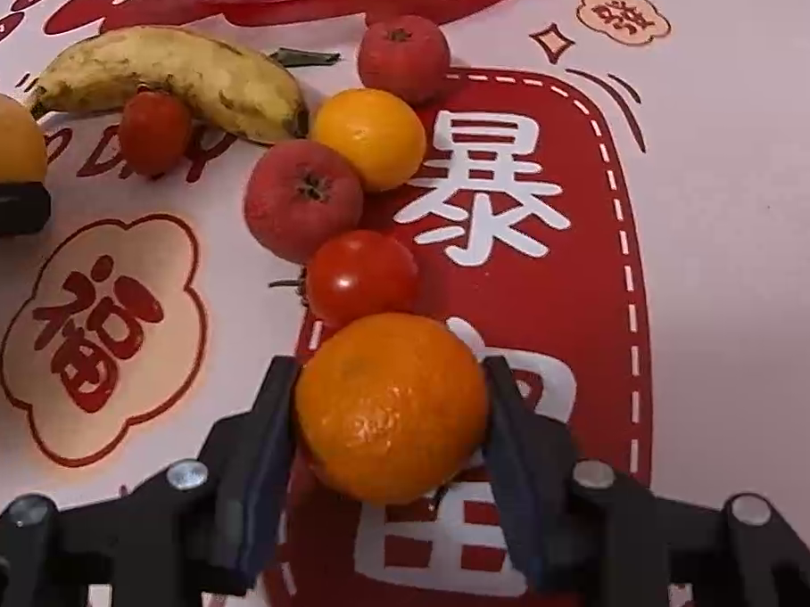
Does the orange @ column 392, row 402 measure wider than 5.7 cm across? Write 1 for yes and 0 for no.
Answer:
0
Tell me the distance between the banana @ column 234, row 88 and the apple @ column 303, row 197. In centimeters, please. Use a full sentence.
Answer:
The Euclidean distance from the banana @ column 234, row 88 to the apple @ column 303, row 197 measures 6.2 cm.
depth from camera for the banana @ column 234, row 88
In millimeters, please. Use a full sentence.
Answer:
From where the picture was taken, the banana @ column 234, row 88 is about 180 mm away.
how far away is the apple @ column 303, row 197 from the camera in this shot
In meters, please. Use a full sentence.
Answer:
From the viewpoint of this photo, the apple @ column 303, row 197 is 0.144 m away.
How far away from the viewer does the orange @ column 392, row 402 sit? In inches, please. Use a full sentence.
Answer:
Along the camera's viewing axis, the orange @ column 392, row 402 is 3.8 in out.
